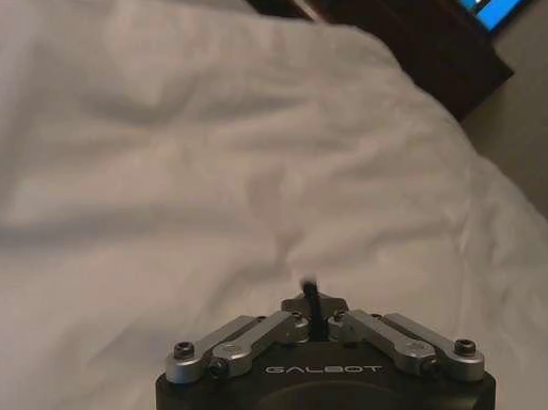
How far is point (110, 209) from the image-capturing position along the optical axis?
0.814 ft

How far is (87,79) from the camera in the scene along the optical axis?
286mm

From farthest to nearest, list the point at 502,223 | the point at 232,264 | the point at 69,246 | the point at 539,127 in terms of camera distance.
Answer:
the point at 539,127, the point at 502,223, the point at 232,264, the point at 69,246

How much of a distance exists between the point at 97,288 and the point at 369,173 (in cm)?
39.1

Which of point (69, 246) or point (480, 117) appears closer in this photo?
point (69, 246)

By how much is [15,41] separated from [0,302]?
0.150 metres

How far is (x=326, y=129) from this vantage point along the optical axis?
534mm

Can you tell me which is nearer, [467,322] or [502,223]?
[467,322]

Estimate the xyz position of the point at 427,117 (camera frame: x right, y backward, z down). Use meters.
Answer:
(0.373, -1.008, -0.210)

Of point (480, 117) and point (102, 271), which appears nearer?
point (102, 271)

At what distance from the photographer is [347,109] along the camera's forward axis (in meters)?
0.657

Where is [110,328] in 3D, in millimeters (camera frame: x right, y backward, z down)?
(-77, -202, 59)

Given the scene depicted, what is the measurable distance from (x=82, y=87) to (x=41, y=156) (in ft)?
0.219

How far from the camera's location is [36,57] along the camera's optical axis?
25.1cm

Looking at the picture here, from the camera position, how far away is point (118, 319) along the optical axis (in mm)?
207

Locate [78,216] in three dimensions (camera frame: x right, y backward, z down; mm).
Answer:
(-106, -234, 6)

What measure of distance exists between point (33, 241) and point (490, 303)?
488 millimetres

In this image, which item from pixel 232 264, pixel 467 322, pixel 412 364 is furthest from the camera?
pixel 467 322

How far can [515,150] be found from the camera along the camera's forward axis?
296.0 cm

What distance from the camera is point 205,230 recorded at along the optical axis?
283 millimetres

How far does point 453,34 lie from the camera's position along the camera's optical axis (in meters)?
2.467

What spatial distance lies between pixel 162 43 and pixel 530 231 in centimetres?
89.9

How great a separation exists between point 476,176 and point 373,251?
2.106 feet
